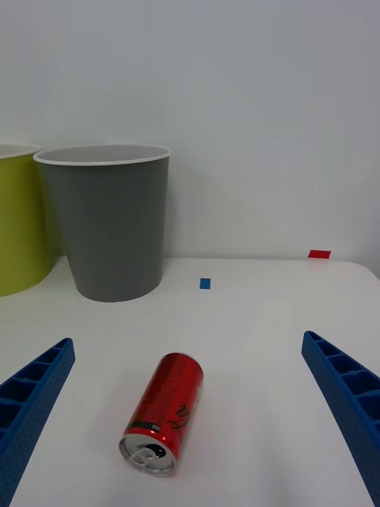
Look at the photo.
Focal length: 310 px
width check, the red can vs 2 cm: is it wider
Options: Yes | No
Yes
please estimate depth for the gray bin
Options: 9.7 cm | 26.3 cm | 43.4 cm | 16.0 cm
43.4 cm
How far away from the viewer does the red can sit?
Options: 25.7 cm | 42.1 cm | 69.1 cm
25.7 cm
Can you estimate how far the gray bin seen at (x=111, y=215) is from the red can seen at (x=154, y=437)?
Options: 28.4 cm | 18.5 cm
28.4 cm
